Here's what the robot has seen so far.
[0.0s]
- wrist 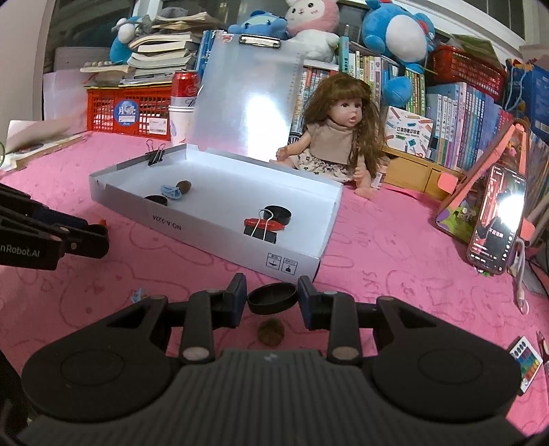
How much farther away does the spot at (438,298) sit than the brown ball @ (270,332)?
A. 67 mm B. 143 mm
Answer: A.
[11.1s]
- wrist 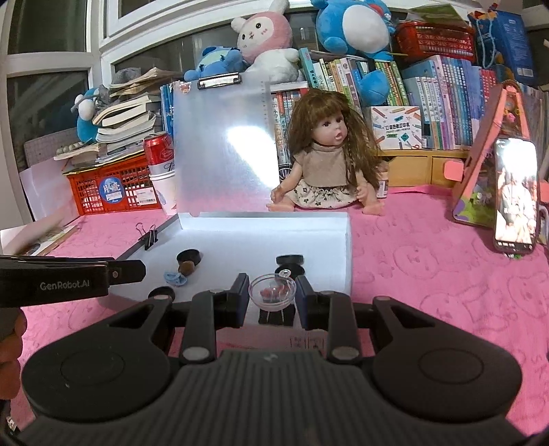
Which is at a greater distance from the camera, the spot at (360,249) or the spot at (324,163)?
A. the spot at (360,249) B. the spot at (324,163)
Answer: B.
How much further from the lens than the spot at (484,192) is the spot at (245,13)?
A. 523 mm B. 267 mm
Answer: B.
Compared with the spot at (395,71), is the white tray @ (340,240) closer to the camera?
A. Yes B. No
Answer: A.
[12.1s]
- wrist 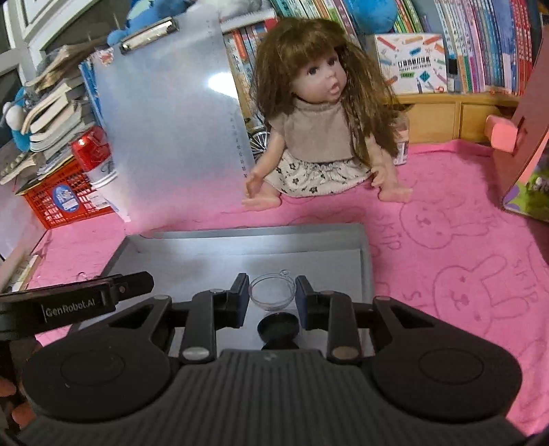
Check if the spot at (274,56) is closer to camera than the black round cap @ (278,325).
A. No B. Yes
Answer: A.
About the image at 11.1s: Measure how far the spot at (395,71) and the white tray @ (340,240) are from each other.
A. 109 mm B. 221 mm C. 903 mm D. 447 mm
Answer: D.
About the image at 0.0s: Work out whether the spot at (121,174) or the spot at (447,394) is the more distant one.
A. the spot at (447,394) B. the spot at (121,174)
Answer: B.
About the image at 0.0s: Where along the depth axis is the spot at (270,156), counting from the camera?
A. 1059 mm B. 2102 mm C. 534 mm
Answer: C.
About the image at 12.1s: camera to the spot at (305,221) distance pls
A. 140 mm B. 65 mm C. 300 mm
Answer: C.
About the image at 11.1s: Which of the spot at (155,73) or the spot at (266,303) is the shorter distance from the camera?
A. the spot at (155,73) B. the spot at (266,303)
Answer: B.
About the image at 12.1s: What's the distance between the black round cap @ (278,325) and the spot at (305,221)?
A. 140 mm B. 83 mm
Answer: A.
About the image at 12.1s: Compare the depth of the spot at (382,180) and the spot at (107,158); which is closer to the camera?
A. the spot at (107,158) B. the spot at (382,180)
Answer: B.
